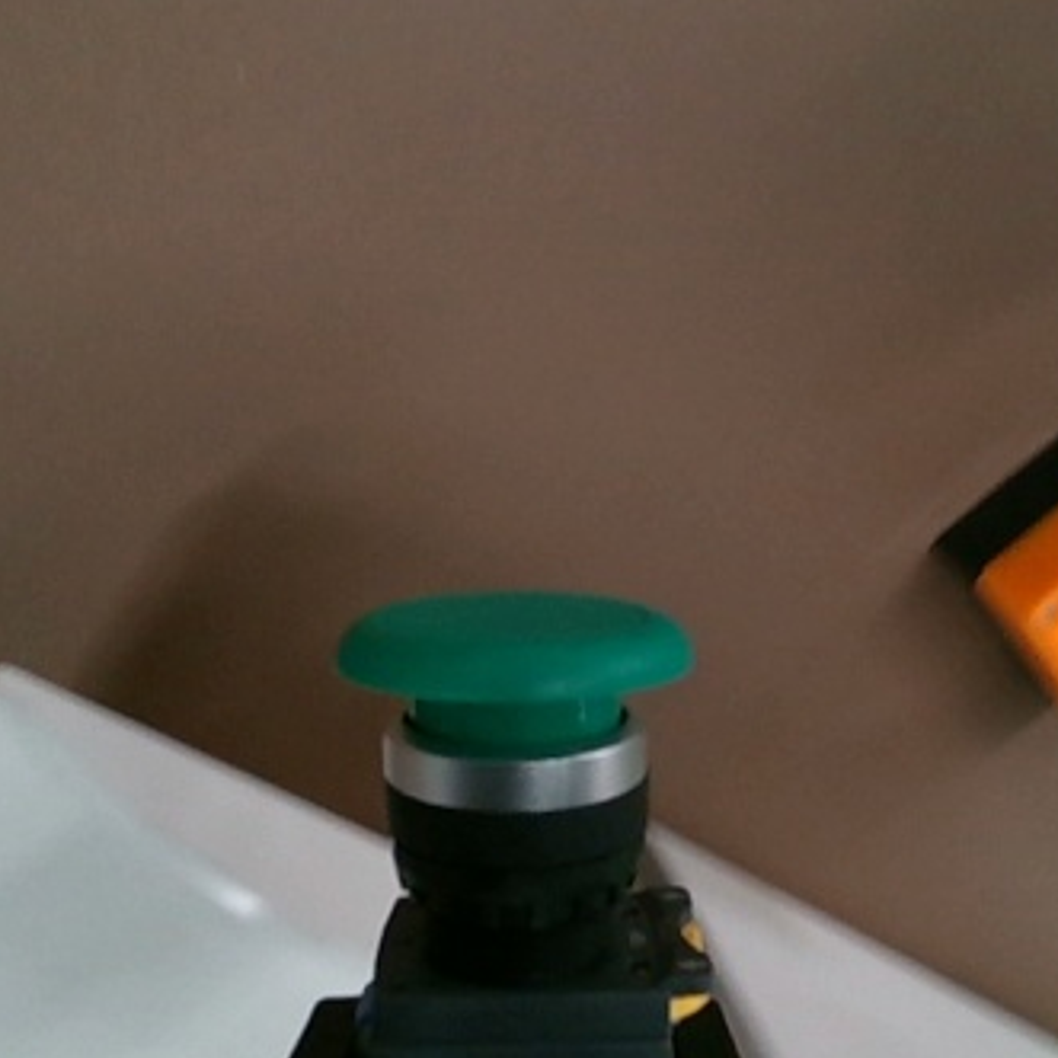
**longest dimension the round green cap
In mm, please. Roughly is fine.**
36

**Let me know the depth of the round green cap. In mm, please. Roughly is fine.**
125

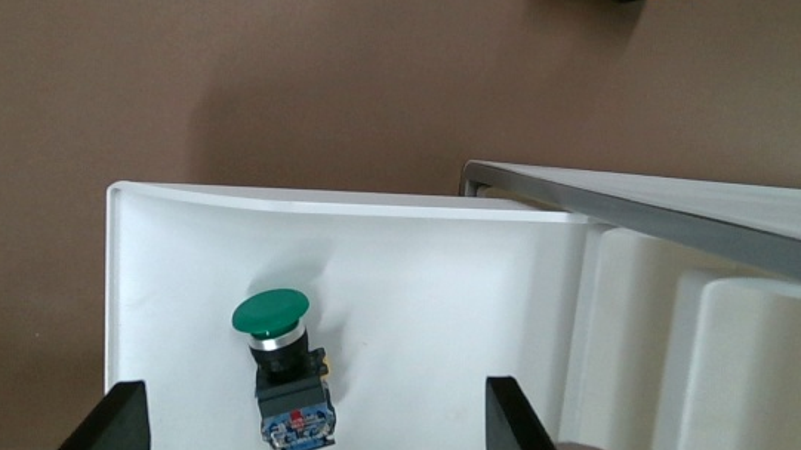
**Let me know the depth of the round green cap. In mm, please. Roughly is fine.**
283

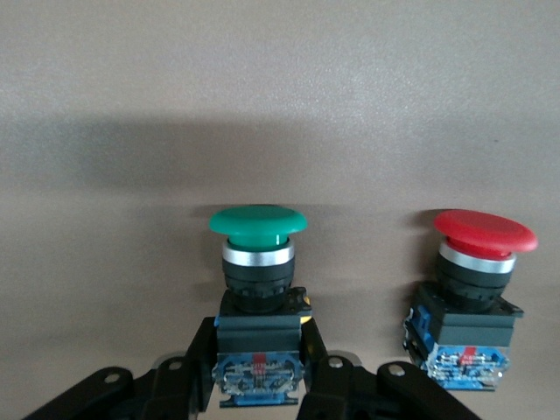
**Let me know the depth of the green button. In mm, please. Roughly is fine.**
125

